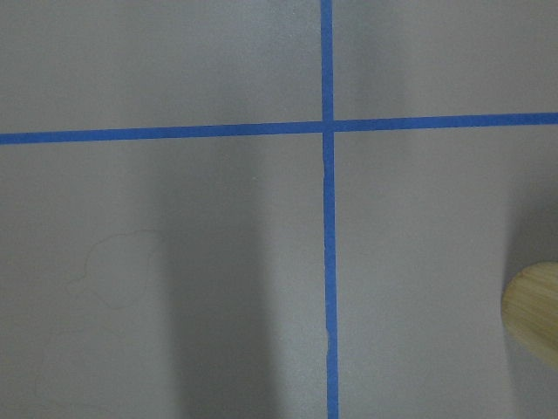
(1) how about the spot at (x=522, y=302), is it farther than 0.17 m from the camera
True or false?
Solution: true
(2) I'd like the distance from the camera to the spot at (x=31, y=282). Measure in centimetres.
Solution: around 38.3 cm
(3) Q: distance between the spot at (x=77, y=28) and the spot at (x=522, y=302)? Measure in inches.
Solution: around 17.8 in
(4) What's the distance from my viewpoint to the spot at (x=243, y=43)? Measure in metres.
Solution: around 0.360 m
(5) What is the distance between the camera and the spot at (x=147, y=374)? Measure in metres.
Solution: around 0.377 m
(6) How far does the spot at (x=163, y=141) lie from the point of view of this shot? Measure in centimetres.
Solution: around 36.9 cm
